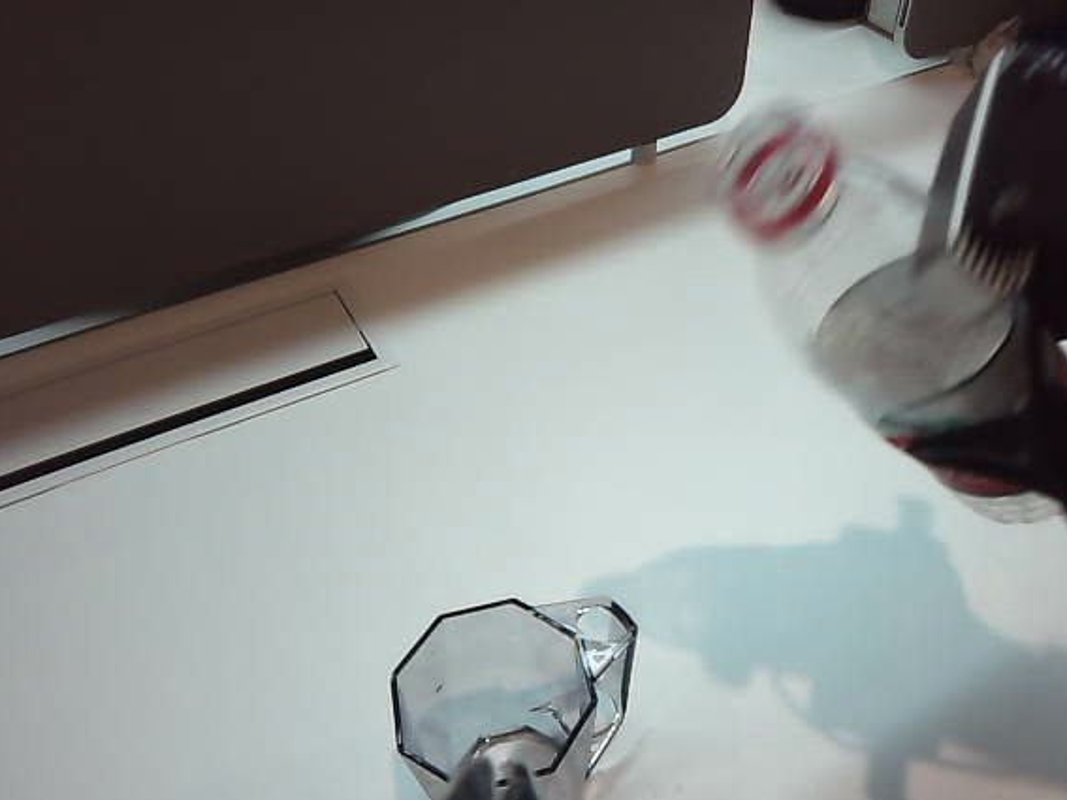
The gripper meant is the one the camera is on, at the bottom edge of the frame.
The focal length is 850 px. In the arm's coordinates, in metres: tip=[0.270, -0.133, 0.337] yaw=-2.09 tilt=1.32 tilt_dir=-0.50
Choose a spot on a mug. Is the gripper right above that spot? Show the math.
Mug: at (501, 688)
Spot straight below the gripper: below the picture
Offset right in the picture ~ -0.044 m
Offset up in the picture ~ 0.168 m
Picture right, in the arm's axes = (cos(yaw), sin(yaw)) = (cos(-2.09), sin(-2.09)) = (-0.496, -0.868)
Picture up, in the arm's axes = (-sin(yaw), cos(yaw)) = (0.868, -0.496)
Move = offset right * picture right + offset up * picture up = -0.044 * (-0.496, -0.868) + 0.168 * (0.868, -0.496) = (0.168, -0.045) m
Goal = tip + move = (0.270, -0.133) + (0.168, -0.045) = (0.438, -0.178) m
Distance to move = sqrt(0.168**2 + (-0.045)**2) = 0.174 m
Lined up (within 0.02 m)? 0.174 >= 0.02, so no
